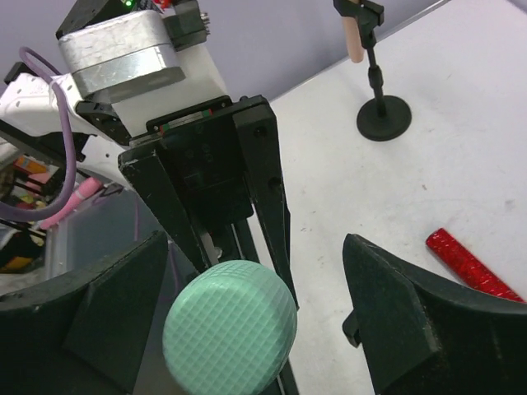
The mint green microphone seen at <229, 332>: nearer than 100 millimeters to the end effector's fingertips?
yes

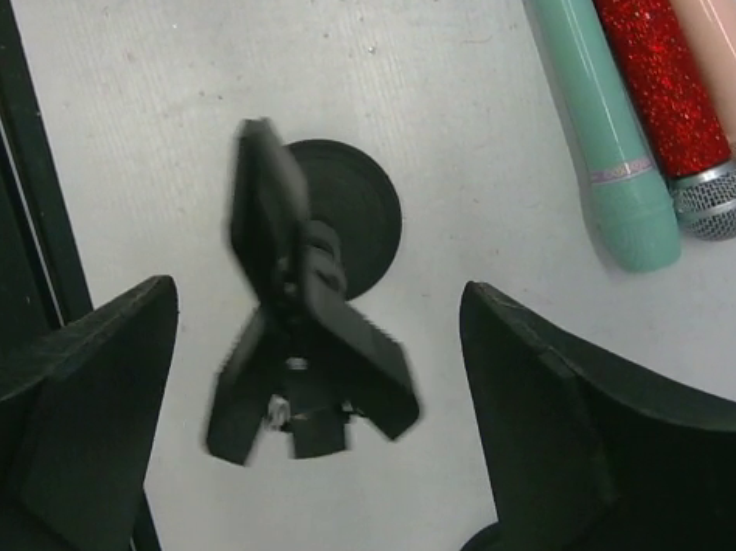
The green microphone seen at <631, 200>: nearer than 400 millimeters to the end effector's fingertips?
yes

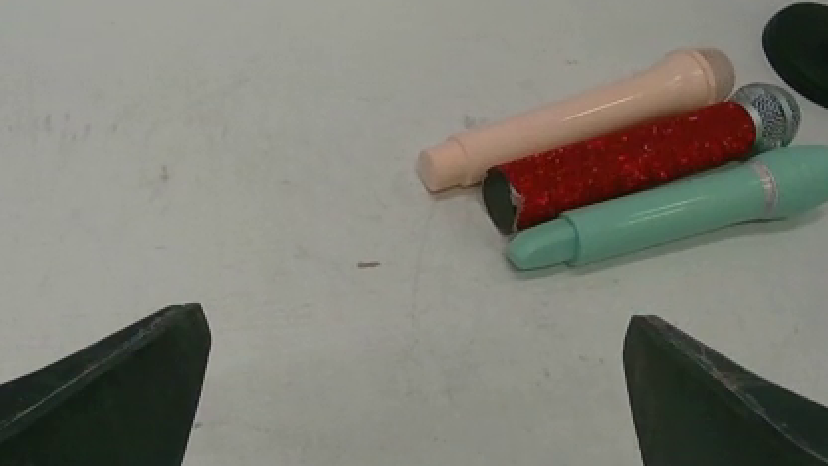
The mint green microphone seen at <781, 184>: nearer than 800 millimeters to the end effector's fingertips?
yes

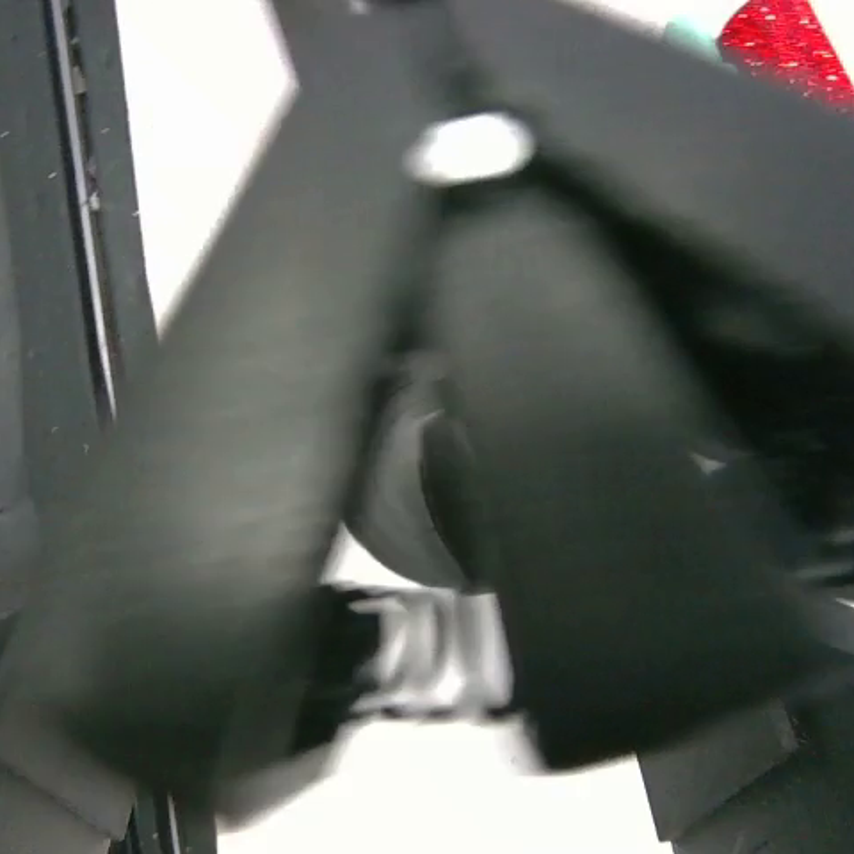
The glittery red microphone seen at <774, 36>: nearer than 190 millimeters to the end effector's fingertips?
no

